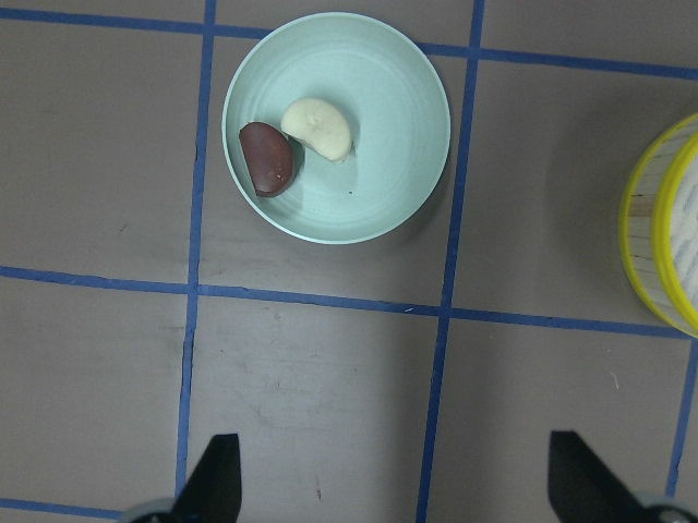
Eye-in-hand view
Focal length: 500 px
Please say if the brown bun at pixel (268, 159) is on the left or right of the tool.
Left.

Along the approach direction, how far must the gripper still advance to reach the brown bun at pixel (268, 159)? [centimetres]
28.2 cm.

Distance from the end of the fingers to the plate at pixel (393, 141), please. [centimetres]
34.9 cm.

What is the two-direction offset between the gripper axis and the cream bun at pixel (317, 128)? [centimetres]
4.1 cm left, 14.3 cm up.

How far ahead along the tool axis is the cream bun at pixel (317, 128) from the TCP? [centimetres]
28.3 cm.

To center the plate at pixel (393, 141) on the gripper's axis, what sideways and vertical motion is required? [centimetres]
2.5 cm right, 13.7 cm up.

